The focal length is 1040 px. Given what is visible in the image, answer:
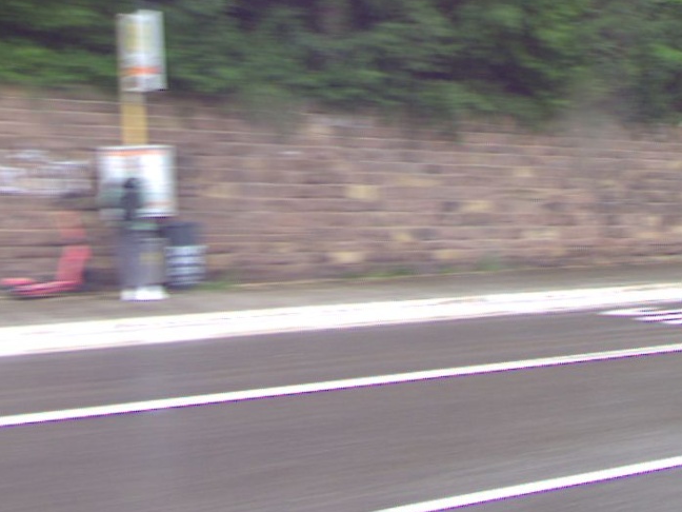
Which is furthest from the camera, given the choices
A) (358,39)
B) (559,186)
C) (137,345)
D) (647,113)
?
(647,113)

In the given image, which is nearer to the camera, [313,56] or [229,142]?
[229,142]

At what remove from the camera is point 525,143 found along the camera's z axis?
56.7 ft

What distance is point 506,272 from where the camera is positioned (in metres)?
15.7

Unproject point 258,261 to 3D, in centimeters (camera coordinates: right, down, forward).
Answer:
(-117, 6, 1450)

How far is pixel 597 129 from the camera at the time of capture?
720 inches

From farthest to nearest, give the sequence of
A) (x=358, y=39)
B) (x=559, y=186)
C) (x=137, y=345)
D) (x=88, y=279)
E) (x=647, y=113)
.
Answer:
(x=647, y=113) → (x=559, y=186) → (x=358, y=39) → (x=88, y=279) → (x=137, y=345)

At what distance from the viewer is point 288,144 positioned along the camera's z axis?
14754mm

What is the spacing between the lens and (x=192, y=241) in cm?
1358

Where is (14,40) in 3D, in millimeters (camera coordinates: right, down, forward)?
(-4087, -2581, 12559)

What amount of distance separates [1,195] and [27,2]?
2369mm

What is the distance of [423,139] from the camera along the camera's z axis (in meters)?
16.1

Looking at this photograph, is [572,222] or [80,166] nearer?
[80,166]

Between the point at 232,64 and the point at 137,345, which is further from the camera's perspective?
the point at 232,64

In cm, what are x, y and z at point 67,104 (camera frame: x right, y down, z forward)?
(-350, -185, 1292)

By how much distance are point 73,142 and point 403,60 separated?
503cm

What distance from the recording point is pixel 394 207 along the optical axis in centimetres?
1582

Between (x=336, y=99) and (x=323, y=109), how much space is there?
26cm

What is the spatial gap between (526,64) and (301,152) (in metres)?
4.78

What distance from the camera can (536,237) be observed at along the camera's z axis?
57.2 ft

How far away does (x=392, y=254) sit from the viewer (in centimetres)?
1581

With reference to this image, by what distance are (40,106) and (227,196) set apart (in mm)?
2880

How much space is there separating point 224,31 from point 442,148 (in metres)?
4.18
